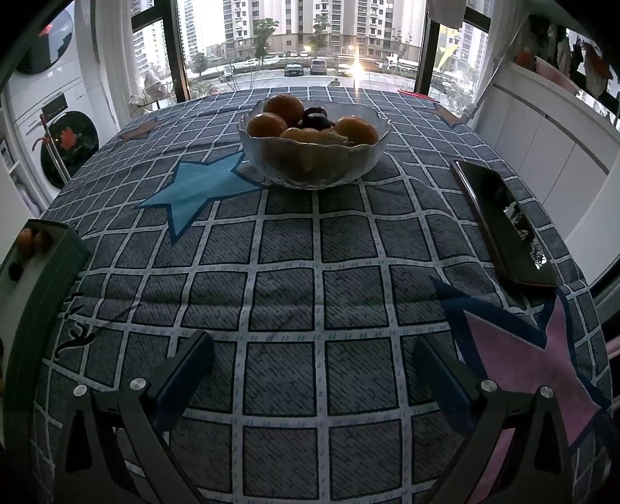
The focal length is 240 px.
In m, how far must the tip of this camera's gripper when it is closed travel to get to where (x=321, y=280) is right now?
0.027

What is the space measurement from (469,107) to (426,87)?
0.336 m

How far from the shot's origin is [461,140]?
0.281 metres

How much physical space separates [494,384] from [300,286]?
0.107 metres

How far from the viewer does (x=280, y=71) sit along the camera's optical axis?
1.943m

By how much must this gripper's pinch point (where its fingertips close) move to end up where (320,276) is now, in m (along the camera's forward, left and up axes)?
(0.006, -0.005, 0.028)

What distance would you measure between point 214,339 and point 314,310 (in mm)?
55

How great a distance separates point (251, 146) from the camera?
0.153 meters

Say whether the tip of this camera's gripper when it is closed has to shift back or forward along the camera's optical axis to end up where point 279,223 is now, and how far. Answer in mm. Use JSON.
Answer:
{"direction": "forward", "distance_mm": 32}

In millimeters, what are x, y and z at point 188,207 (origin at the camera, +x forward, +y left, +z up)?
(175, 101, 47)

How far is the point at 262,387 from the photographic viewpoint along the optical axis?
0.100 m

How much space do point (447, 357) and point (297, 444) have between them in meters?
0.075

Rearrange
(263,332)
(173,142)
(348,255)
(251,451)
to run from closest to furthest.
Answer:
(251,451) → (263,332) → (348,255) → (173,142)

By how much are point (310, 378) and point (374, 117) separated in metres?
0.212

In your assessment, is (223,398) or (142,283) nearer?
(223,398)

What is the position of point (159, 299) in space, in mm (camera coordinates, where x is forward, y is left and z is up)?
(126, 94, -21)

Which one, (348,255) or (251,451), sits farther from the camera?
(348,255)

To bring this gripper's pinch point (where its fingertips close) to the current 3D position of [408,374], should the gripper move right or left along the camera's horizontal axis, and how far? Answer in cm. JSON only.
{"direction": "right", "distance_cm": 4.8}

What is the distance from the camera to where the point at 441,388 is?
0.075 m

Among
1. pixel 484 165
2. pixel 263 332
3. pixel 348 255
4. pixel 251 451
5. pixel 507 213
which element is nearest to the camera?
pixel 251 451

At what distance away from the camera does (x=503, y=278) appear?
0.130 meters

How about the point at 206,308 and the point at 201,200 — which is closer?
the point at 206,308

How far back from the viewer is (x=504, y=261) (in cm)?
13.6

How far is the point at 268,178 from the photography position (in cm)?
17.5

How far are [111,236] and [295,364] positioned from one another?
19.5cm

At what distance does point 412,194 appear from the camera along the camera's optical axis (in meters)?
0.175

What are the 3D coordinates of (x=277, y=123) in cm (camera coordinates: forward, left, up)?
(16.6, 2.8, 11.3)
